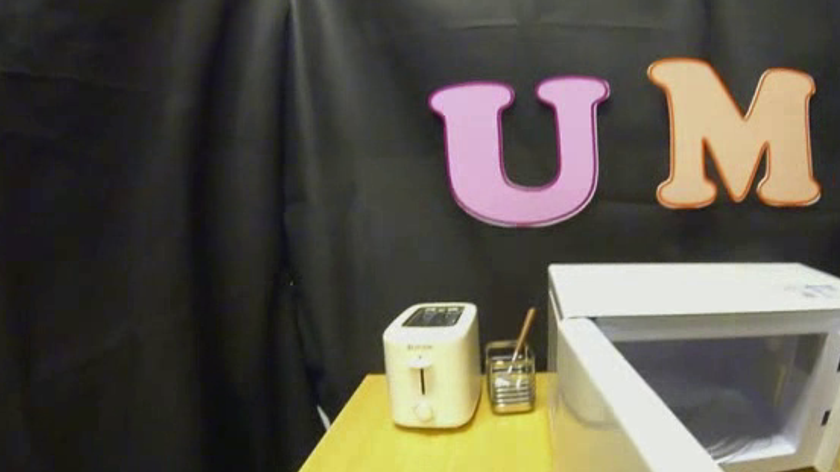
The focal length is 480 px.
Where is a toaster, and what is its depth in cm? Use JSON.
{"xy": [430, 340], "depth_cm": 63.9}
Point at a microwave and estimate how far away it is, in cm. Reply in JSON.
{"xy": [728, 363], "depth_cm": 60.5}
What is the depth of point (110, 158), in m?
0.457
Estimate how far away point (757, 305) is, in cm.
41.8
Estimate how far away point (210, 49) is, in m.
0.590
